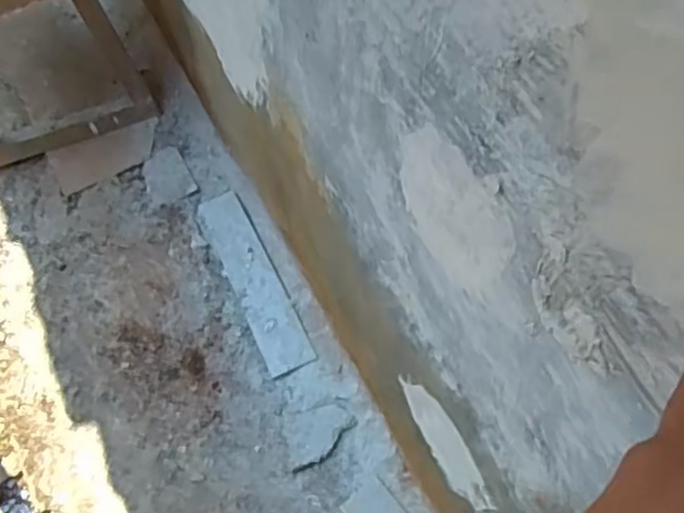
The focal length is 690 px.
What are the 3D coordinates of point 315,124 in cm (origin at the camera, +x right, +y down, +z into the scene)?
(-4.1, -20.4, 106.8)

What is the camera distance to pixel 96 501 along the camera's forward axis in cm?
143.9

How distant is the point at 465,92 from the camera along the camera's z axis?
62.9 cm

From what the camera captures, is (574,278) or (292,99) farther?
(292,99)

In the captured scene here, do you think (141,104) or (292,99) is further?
(141,104)

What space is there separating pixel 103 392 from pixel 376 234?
84.0 cm

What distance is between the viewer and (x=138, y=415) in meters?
1.50

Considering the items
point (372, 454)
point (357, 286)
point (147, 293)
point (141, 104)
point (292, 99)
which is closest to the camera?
point (292, 99)

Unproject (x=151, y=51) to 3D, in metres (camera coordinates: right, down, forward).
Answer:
(-0.541, -0.582, 1.959)

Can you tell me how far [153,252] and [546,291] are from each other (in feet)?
4.01

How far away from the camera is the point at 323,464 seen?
1.47 m

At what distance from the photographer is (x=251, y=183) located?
5.784 ft

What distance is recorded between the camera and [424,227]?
83.6 centimetres

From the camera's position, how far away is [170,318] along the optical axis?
160.5cm

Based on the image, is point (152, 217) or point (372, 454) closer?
point (372, 454)

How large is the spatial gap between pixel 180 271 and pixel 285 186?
0.41 m

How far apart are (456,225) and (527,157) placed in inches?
7.28

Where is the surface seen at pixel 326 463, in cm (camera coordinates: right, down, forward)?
(-3.4, 44.1, 147.2)

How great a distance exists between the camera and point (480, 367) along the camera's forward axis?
85.9cm

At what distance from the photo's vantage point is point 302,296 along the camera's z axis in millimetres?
1634

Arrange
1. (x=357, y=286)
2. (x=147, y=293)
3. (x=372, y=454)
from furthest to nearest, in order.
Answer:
1. (x=147, y=293)
2. (x=372, y=454)
3. (x=357, y=286)

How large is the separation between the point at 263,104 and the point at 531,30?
2.709 feet

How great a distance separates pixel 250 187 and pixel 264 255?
0.646 ft
